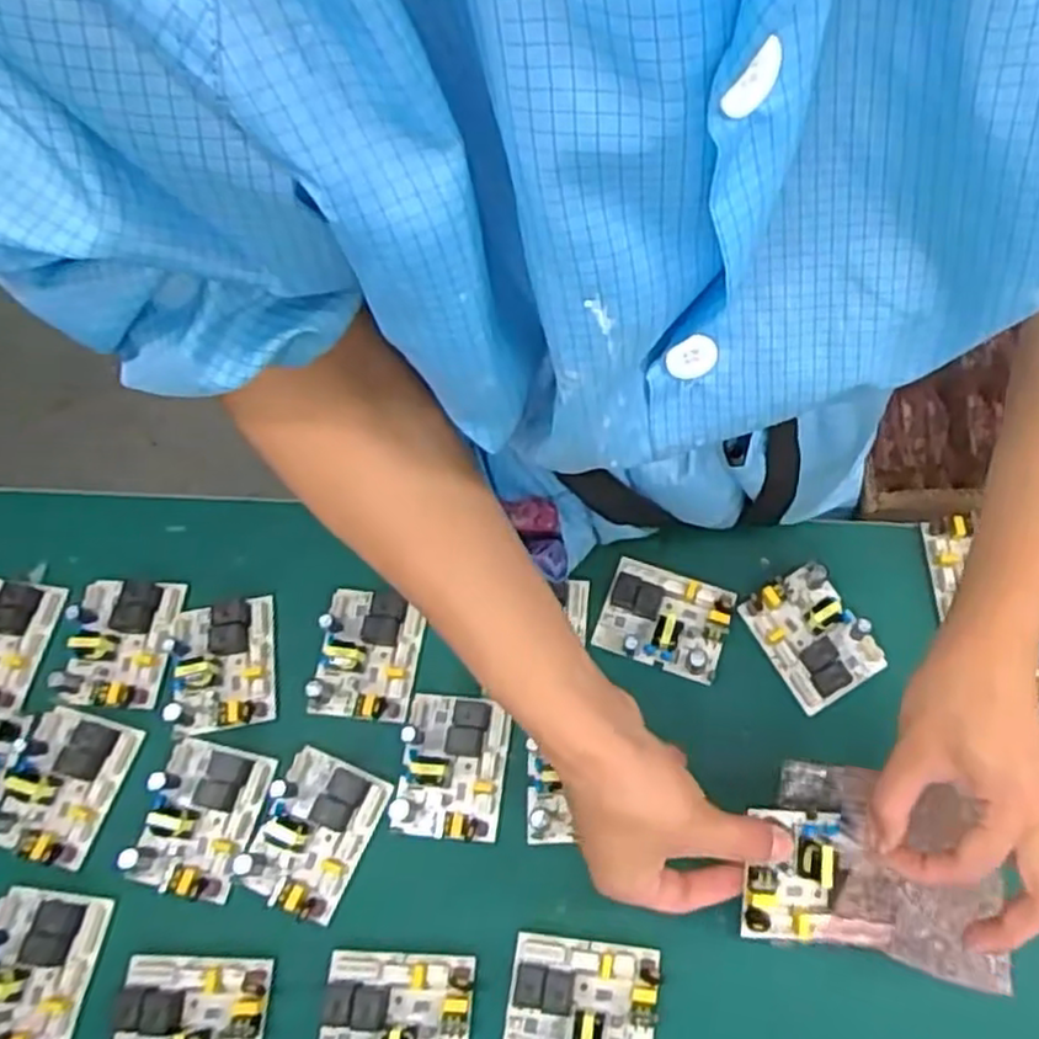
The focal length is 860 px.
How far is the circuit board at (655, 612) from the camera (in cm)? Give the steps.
Edge pixels: (605, 597), (725, 639)
Physical size ≈ 8.2 cm
Apparent size = sqrt((725 - 605)^2 + (639 - 597)^2) = 127 px
Depth = focal length * physical size / apparent size = 860 * 8.2 / 127 = 55.5 cm
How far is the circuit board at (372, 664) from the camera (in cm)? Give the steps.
Edge pixels: (365, 590), (365, 720)
Physical size ≈ 8.2 cm
Apparent size = 720 - 590 = 130 px
Depth = focal length * physical size / apparent size = 860 * 8.2 / 130 = 54.2 cm
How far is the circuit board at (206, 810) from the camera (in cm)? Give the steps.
Edge pixels: (223, 745), (164, 894)
Physical size ≈ 9.3 cm
Apparent size = sqrt((223 - 164)^2 + (894 - 745)^2) = 160 px
Depth = focal length * physical size / apparent size = 860 * 9.3 / 160 = 50.0 cm
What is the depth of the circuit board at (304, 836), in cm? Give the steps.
Edge pixels: (344, 761), (272, 907)
Physical size ≈ 9.5 cm
Apparent size = sqrt((344 - 272)^2 + (907 - 761)^2) = 163 px
Depth = focal length * physical size / apparent size = 860 * 9.5 / 163 = 50.1 cm
